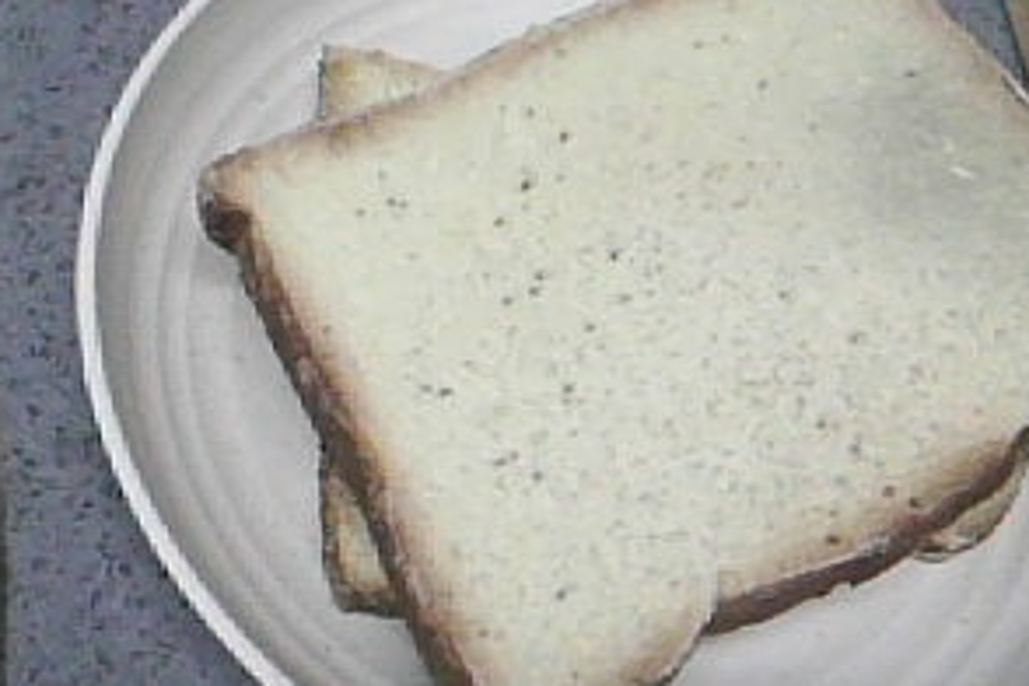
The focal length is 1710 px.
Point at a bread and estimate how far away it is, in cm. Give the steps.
Pixel: (670, 313)
Endpoints: (553, 25), (832, 587)
Size in the image = √((832 − 553)² + (587 − 25)²) = 627 px
Actual size ≈ 10.5 cm
Depth = focal length × actual size ÷ size in the image = 1710 × 10.5 ÷ 627 = 28.6 cm
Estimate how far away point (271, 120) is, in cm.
33.5
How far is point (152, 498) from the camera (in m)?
0.27
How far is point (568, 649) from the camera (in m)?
0.25
